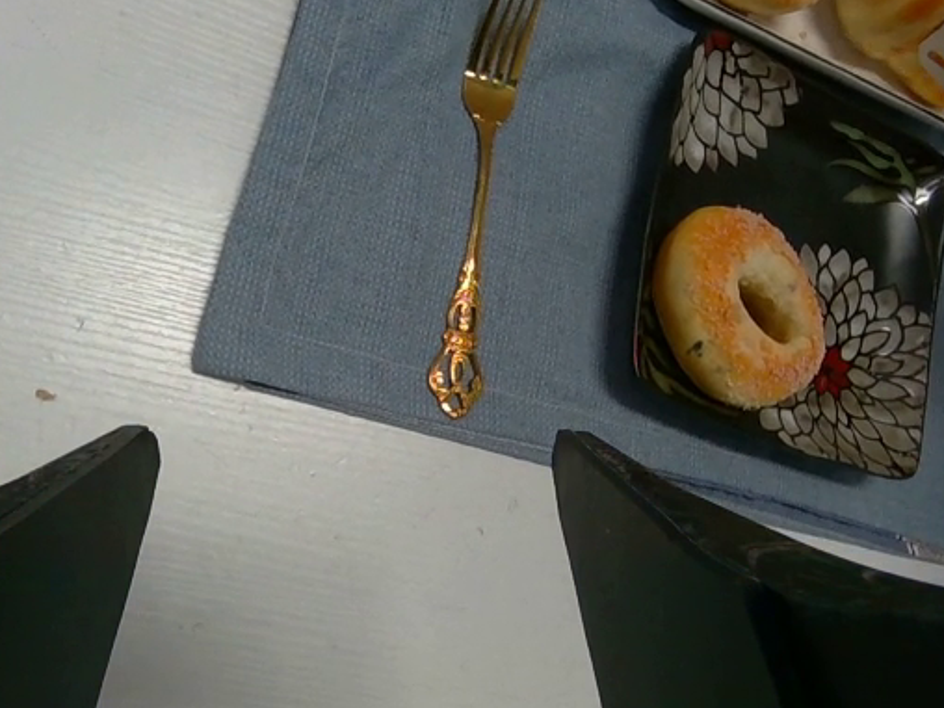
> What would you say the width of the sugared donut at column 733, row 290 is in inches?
2.9
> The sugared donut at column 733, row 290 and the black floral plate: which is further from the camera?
black floral plate
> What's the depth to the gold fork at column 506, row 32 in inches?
13.4
